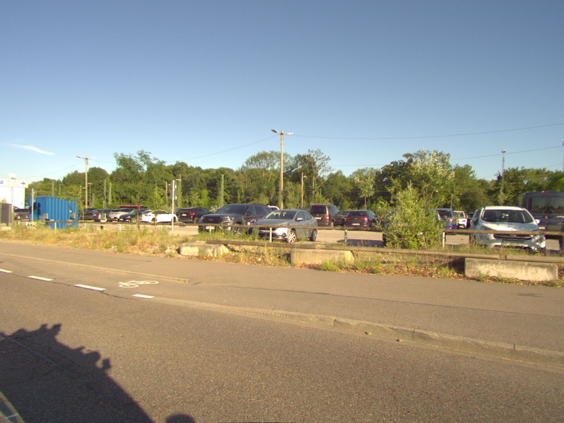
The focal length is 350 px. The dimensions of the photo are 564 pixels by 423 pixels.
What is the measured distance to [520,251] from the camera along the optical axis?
872cm

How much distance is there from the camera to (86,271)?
9489 millimetres

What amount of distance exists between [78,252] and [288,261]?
870 cm

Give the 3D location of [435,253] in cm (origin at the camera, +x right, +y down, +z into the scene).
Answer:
(374, 100, 882)

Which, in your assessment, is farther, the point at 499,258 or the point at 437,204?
the point at 437,204

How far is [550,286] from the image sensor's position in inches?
263

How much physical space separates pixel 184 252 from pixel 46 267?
4.06m

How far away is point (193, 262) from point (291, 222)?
508cm

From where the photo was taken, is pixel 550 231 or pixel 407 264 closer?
pixel 407 264

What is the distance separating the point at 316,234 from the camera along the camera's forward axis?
17.2m

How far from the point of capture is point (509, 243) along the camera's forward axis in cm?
882

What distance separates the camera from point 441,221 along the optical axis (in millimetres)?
10368

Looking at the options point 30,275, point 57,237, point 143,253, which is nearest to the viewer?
point 30,275

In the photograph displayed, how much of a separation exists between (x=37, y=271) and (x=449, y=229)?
1182 centimetres

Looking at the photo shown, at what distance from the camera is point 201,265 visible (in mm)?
9961

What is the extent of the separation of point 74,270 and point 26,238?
37.9ft

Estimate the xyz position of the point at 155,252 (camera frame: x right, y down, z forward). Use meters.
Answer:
(-4.49, 1.43, 12.27)

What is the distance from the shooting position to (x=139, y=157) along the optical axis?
16.4 meters

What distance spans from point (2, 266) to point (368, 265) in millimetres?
10394

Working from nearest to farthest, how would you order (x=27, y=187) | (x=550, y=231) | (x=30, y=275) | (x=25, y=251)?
(x=30, y=275), (x=550, y=231), (x=25, y=251), (x=27, y=187)

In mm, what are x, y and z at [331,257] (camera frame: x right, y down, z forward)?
(1276, 1165, 9344)

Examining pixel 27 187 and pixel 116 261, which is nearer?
pixel 116 261

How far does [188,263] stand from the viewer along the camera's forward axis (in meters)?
10.4
